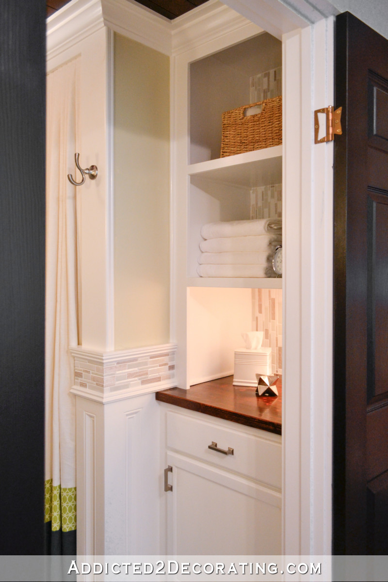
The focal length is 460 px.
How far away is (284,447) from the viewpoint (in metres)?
1.12

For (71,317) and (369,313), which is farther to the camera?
(71,317)

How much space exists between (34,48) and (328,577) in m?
1.17

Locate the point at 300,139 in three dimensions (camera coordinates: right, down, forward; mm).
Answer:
(252, -357, 1082)

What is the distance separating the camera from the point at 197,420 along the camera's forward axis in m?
1.61

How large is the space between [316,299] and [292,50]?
1.95 ft

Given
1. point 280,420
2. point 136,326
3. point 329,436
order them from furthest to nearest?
1. point 136,326
2. point 280,420
3. point 329,436

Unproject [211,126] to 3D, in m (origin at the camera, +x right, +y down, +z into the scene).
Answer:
(0.07, -0.65, 1.83)

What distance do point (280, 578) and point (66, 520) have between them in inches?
31.6

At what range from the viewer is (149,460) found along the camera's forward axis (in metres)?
1.71

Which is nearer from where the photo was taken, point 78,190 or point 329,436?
point 329,436

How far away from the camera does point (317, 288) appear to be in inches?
41.6

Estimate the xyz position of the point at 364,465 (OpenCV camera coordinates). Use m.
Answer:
(0.40, 0.41, 1.07)

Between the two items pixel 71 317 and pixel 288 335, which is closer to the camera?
pixel 288 335

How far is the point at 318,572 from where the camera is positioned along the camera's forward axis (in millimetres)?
1045

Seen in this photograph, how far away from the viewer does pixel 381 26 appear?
1.20 meters

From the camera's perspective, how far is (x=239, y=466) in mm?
1474

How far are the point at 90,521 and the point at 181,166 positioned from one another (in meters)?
1.35

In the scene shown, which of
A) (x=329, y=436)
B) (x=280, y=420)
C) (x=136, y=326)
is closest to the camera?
(x=329, y=436)

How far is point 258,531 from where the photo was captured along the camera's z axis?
4.70ft

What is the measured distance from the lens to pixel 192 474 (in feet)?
5.36

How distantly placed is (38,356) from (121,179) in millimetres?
1199

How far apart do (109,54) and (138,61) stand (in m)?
0.13
